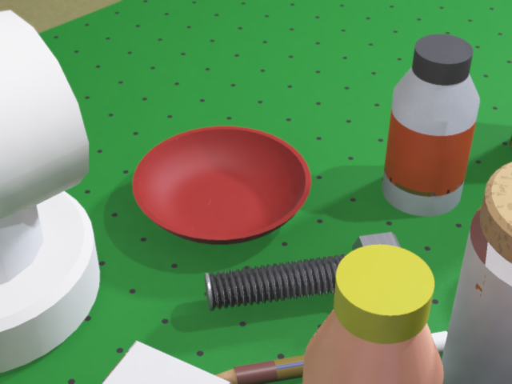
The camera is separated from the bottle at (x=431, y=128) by 45.4 centimetres.
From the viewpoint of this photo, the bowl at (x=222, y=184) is 50.9 centimetres away.
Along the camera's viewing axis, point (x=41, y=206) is 44.8 centimetres out.
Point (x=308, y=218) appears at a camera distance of 49.3 centimetres.
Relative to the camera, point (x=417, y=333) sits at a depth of 26.4 centimetres.
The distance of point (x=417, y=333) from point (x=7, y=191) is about 19.2 centimetres.
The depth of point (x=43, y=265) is 41.5 centimetres.
